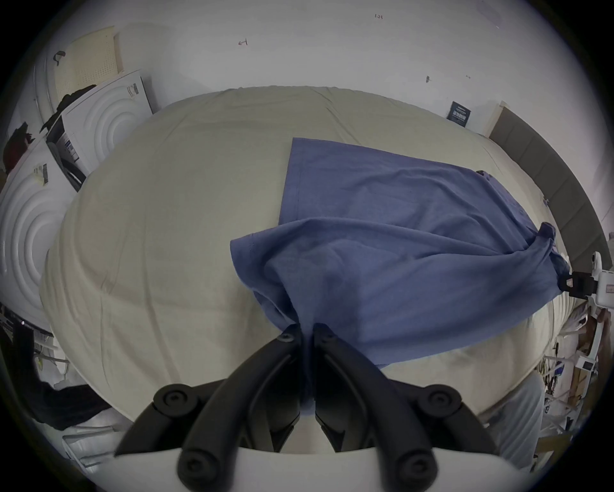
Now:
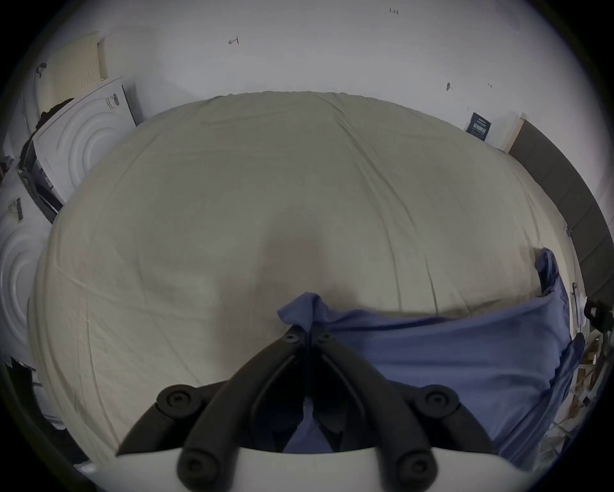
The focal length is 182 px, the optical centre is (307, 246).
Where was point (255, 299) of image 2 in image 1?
[283, 166]
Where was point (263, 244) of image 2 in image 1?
[286, 151]
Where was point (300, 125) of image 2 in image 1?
[301, 108]
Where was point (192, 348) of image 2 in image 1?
[248, 185]
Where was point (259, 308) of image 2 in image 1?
[285, 169]
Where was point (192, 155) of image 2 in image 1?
[232, 122]
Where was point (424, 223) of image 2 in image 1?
[372, 149]
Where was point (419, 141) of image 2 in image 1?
[384, 117]
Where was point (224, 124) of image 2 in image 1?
[248, 107]
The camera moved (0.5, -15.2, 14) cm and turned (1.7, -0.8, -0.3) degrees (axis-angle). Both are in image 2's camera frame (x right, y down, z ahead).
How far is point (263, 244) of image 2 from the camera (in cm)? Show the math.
In image 1: (286, 151)
Lens distortion: too large to triangulate
Depth ≈ 14.7 cm
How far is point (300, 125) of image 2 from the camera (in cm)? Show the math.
In image 1: (301, 108)
Lens distortion: too large to triangulate
Depth ≈ 28.3 cm
